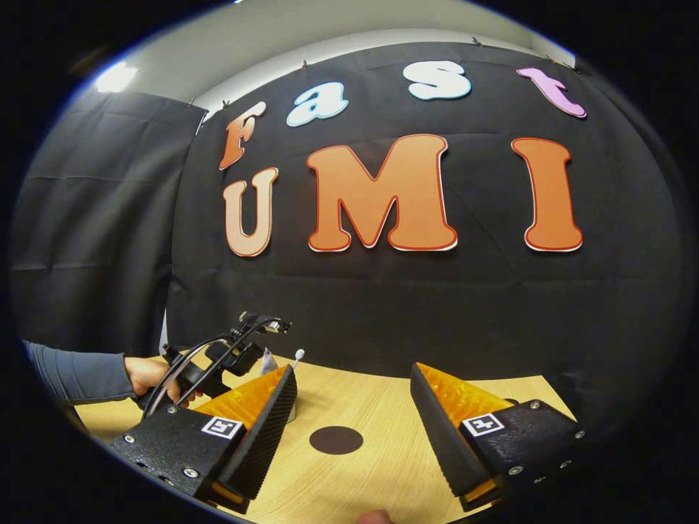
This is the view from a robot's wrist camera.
Question: Given the surface at (280,288) and the surface at (197,233), return the one farther from the camera.
Answer: surface at (197,233)

Question: Given the surface at (292,175) and the surface at (389,277), return the one farther from the camera.
Answer: surface at (292,175)

Question: For this image, is the surface at (468,328) less than 0.32 m away from the camera?
Answer: no

Question: The surface at (521,137) is how far from the camera? In m, please. Digits only.
Answer: 0.338

Question: Depth of the surface at (378,204) from the viewer? In m, please. Digits only.
Answer: 0.500

Question: If you measured straight from the surface at (378,204) to the surface at (292,175) with a ruler, what would you get? In m, please. Digits only.
Answer: 0.289

